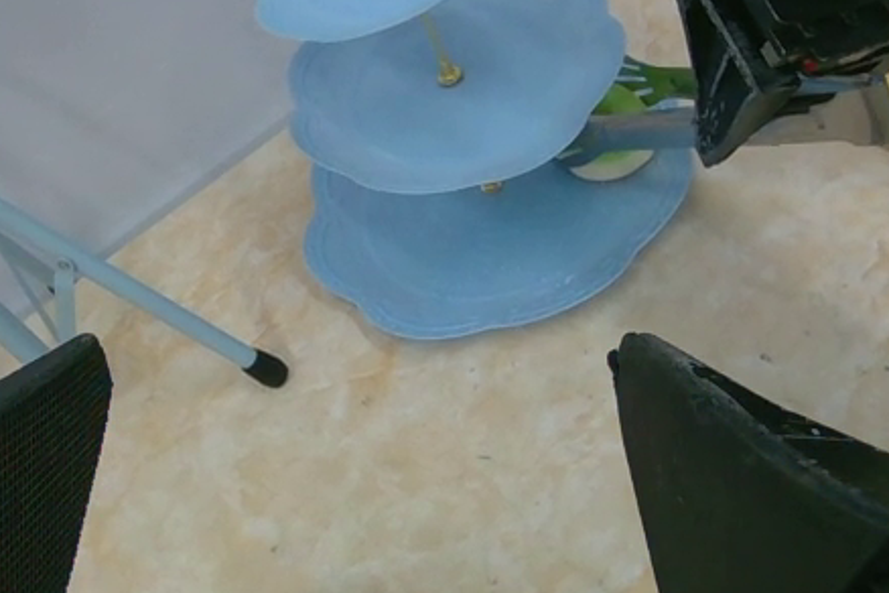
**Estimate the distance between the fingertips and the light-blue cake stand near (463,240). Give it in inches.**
around 16.9 inches

